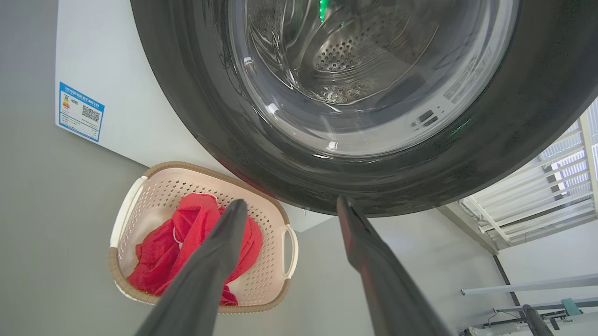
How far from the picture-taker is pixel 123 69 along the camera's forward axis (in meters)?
0.296

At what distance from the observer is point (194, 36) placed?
9.59 inches

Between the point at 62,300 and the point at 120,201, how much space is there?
0.541ft

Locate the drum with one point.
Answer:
[346, 56]

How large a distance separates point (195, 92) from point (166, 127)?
0.127 m

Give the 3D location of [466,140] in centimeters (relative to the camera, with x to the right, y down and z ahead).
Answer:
(22.1, -2.9, 29.7)

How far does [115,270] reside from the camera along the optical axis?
260 millimetres

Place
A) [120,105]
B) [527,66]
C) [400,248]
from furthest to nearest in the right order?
[400,248]
[120,105]
[527,66]

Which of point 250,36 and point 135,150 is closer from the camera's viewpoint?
point 250,36

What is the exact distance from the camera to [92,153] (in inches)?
16.48

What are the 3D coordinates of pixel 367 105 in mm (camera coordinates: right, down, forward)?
(112, -92, 368)

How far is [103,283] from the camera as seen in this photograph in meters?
0.338

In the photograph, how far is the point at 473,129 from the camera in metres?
0.292

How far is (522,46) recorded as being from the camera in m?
0.239

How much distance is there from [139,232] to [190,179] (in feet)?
0.389

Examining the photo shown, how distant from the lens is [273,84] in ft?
1.079

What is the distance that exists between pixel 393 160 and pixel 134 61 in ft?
1.244

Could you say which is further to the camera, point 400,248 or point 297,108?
point 400,248
